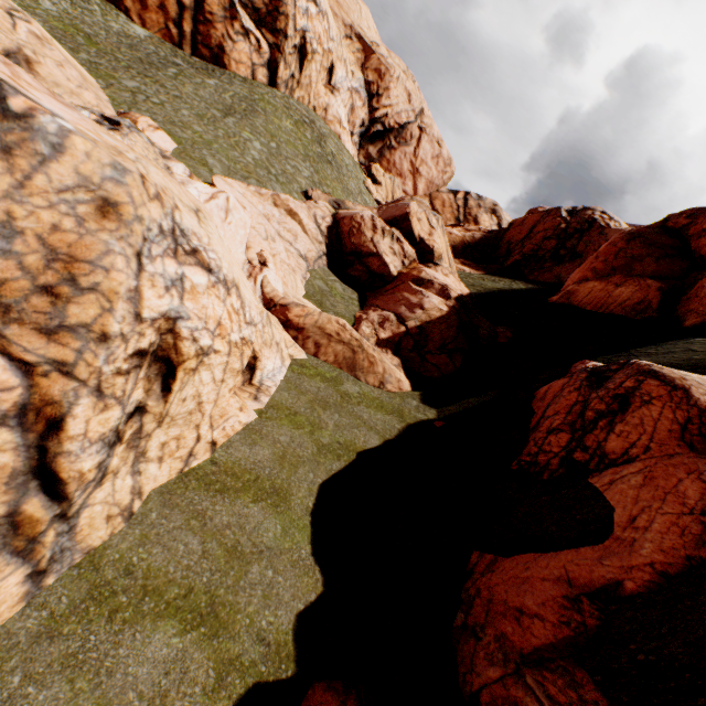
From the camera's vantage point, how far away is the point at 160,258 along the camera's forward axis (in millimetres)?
7027

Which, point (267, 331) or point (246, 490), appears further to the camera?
point (267, 331)

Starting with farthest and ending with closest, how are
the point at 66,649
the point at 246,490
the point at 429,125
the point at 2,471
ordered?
the point at 429,125, the point at 246,490, the point at 66,649, the point at 2,471

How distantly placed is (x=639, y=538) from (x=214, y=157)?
27.2m

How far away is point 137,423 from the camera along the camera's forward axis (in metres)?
7.44

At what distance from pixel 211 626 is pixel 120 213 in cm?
812

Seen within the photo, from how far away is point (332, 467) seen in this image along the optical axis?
11.5m

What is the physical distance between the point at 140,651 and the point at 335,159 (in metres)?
44.2

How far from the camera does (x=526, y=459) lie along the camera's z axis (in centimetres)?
1120

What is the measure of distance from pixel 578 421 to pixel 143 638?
11.9 m

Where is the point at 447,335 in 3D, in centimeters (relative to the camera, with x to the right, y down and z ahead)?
(541, -98, 2025)

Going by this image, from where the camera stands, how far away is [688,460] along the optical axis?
8320mm

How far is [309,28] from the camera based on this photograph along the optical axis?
131 feet

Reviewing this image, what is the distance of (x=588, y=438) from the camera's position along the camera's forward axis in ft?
33.8

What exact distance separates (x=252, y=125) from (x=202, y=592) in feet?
111

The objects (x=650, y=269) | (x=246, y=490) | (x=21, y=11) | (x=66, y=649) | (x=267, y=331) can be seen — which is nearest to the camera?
(x=66, y=649)

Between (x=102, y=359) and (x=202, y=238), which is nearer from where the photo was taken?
(x=102, y=359)

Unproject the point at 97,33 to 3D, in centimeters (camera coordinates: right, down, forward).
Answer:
(-1952, -2441, 2698)

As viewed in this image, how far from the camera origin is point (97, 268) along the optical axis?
611cm

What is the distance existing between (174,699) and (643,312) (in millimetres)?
26381

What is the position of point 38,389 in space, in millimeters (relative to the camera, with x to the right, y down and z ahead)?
(-4869, 571, 5457)

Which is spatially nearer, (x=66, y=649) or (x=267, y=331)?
(x=66, y=649)

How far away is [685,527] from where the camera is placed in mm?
7227
